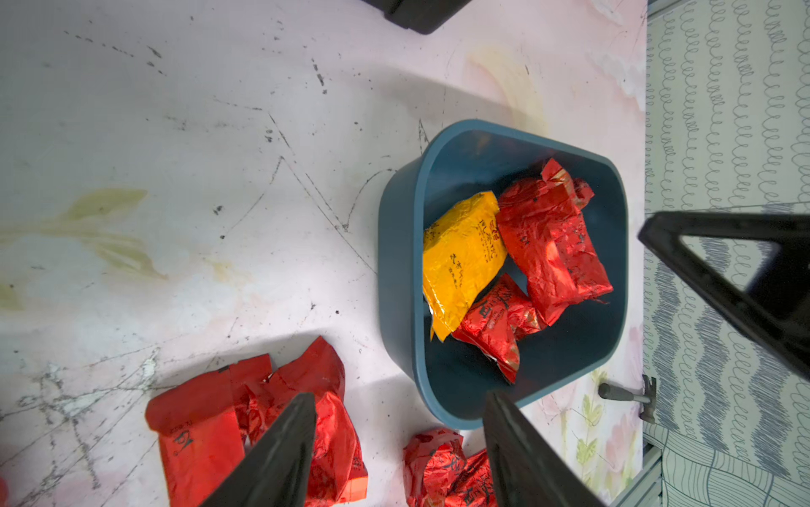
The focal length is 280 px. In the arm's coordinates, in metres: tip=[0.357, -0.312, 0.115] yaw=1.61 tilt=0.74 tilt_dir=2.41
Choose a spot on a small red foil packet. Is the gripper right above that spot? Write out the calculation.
Small red foil packet: at (541, 224)
Going straight down, the gripper lands at: (316, 340)
Error right in the image: about 0.153 m
Error up in the image: about 0.070 m
Image right, in the arm's axes = (cos(yaw), sin(yaw)) = (cos(1.61), sin(1.61)) = (-0.039, 0.999)
Image up, in the arm's axes = (-sin(yaw), cos(yaw)) = (-0.999, -0.039)
Move = error right * image right + error up * image up = 0.153 * (-0.039, 0.999) + 0.070 * (-0.999, -0.039) = (-0.076, 0.150) m
Goal = tip + move = (0.357, -0.312) + (-0.076, 0.150) = (0.281, -0.162) m
Length of the move = sqrt((-0.076)^2 + 0.150^2) = 0.168 m
Lined up (within 0.02 m)? 0.168 >= 0.02, so no
